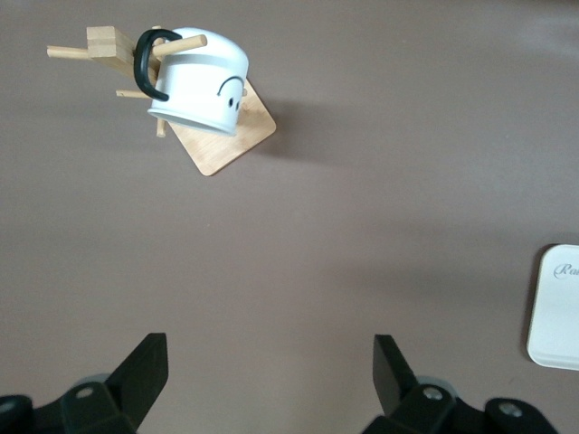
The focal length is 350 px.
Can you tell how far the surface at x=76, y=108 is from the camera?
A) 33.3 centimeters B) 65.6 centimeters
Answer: B
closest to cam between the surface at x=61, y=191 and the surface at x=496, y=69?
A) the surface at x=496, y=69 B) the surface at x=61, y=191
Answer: A
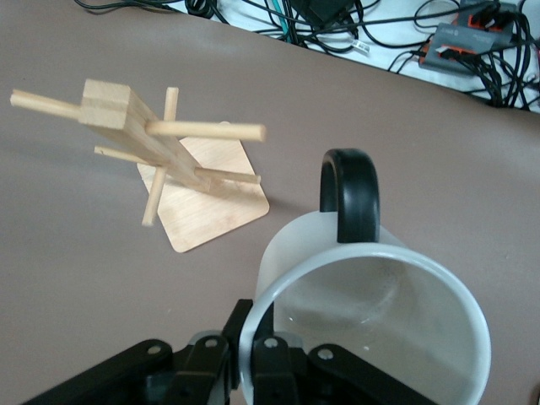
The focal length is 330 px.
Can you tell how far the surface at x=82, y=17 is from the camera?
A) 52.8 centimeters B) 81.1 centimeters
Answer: A
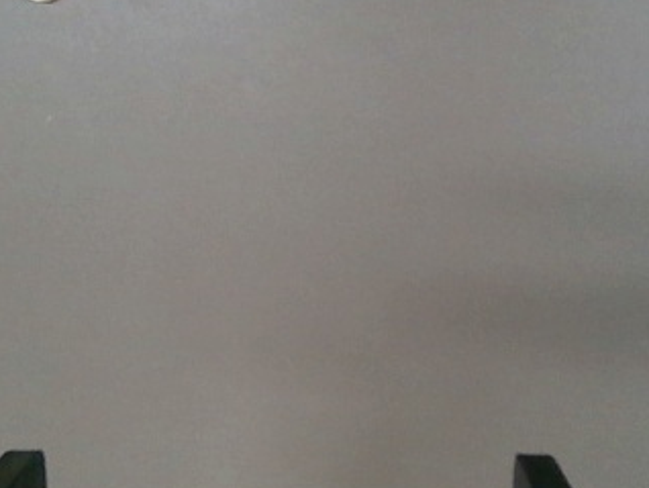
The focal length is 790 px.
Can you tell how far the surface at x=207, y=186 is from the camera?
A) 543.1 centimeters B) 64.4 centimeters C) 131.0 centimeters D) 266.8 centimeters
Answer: B
